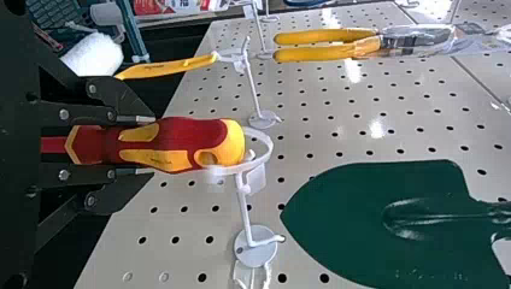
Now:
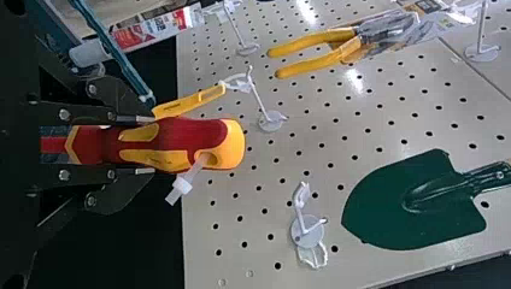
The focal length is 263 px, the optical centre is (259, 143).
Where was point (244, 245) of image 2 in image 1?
[174, 240]
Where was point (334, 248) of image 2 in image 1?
[282, 277]
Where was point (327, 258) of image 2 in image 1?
[267, 286]
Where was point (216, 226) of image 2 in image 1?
[155, 211]
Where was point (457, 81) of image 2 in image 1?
[493, 126]
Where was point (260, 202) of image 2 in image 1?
[215, 198]
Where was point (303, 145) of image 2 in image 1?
[288, 147]
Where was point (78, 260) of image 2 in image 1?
out of view
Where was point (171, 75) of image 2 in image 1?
hidden
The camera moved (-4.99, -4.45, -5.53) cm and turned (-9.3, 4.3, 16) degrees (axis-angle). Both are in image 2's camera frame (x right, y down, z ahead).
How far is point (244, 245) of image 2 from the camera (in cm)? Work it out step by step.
Same point in image 1: (174, 240)
Lens distortion: small
With the camera's turn undone = (174, 240) rotated by (9.3, -4.3, -16) degrees = (181, 217)
Shift in x = 181 - 244 = -63 px
Pixels from centre = 181 - 259 = -78 px
Depth = (focal length * move right - pixels from centre * move ahead) / shift = (263 * (-4.99) - (-78) * (-5.53)) / (-63) = (-1312.37 - 431.34) / (-63) = -1743.71 / (-63) = 27.7 cm
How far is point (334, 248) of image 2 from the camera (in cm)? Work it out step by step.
Same point in image 1: (282, 277)
Lens distortion: small
With the camera's turn undone = (282, 277) rotated by (9.3, -4.3, -16) degrees = (289, 219)
Shift in x = 289 - 334 = -45 px
Pixels from centre = 289 - 259 = 30 px
Depth = (focal length * move right - pixels from centre * move ahead) / shift = (263 * (-4.99) - 30 * (-5.53)) / (-45) = (-1312.37 - (-165.9)) / (-45) = -1146.47 / (-45) = 25.5 cm
